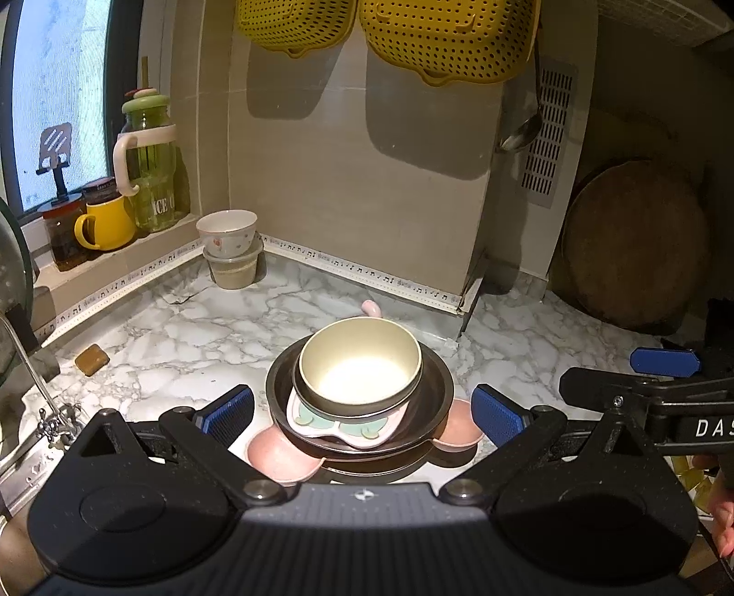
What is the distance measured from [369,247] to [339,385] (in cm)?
27.6

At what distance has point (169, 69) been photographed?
462 mm

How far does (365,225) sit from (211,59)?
420mm

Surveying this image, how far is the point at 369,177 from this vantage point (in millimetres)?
495

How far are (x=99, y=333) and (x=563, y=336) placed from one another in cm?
83.6

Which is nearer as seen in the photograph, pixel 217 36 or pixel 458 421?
pixel 458 421

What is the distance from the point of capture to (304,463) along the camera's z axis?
0.30m

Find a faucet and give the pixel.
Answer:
[27,366]

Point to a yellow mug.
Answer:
[107, 223]

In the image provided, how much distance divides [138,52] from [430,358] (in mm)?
707

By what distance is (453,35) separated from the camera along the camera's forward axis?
10.64 inches

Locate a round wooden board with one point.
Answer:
(635, 247)

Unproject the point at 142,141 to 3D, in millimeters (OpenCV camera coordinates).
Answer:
(-348, -259, 418)

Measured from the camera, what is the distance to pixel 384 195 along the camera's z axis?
1.635ft

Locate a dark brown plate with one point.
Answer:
(434, 390)

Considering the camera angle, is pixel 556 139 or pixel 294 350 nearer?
pixel 294 350

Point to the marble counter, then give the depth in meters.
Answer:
(192, 339), 0.488 meters

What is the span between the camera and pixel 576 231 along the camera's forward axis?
58.7cm

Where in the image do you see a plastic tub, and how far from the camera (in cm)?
(234, 273), 59.6 cm

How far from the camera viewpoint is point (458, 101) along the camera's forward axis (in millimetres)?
381

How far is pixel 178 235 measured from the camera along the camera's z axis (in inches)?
22.24

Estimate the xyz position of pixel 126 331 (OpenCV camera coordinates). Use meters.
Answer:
(-0.395, 0.043, 0.478)

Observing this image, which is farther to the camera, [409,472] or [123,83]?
[123,83]
